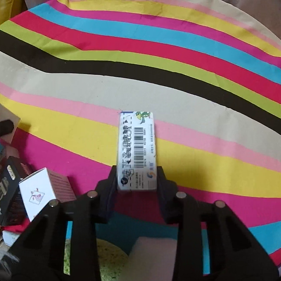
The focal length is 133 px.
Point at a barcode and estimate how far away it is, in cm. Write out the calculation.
Pixel: (136, 149)
Endpoints: (139, 127), (139, 167)
Apparent size = 167 - 127 = 40 px
Real size: about 3.5 cm
Distance = focal length * real size / apparent size = 133 * 3.5 / 40 = 11.6 cm
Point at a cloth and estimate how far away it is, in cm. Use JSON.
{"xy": [200, 86], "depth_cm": 18.4}
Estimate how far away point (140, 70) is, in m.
0.197
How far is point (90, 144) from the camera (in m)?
0.141
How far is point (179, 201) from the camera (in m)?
0.072
